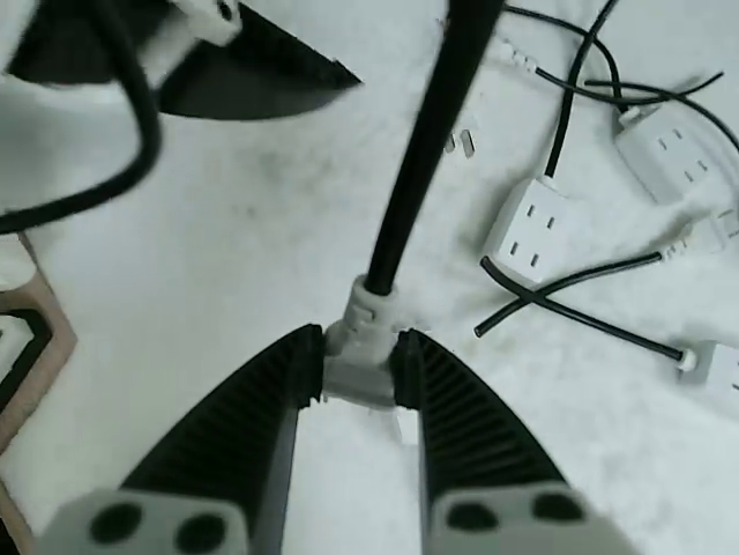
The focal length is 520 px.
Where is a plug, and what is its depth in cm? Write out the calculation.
Position in the image: (527, 239)
Opposite edges: (511, 275), (554, 188)
Size in pixels = √((554 - 511)² + (275 - 188)²) = 97 px
Actual size ≈ 5.1 cm
Depth = focal length · actual size / size in pixels = 520 · 5.1 / 97 = 27.3 cm
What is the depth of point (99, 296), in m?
0.239
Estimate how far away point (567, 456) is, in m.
0.258
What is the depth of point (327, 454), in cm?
24.0
